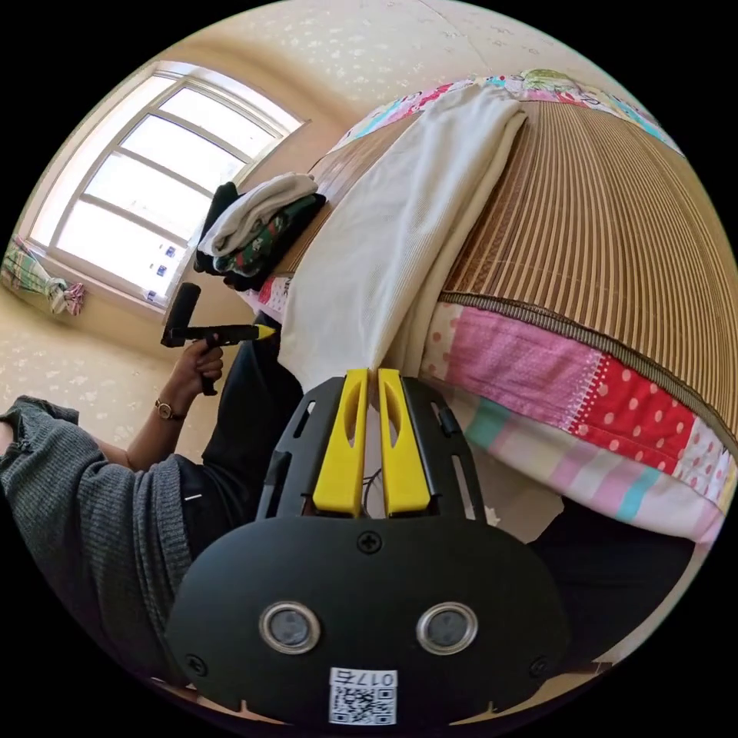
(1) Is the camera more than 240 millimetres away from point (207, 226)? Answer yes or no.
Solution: yes
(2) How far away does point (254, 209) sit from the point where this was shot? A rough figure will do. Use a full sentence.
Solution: The camera is separated from point (254, 209) by 38 centimetres.
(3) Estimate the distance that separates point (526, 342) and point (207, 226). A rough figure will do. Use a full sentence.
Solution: The distance of point (526, 342) from point (207, 226) is about 91 centimetres.
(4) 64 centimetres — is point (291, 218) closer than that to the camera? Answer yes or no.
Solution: yes
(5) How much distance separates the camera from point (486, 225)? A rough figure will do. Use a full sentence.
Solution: Looking through the camera, point (486, 225) is about 17 centimetres away.
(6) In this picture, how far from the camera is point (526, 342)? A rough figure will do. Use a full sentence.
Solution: Seen from the camera, point (526, 342) lies at a depth of 13 centimetres.
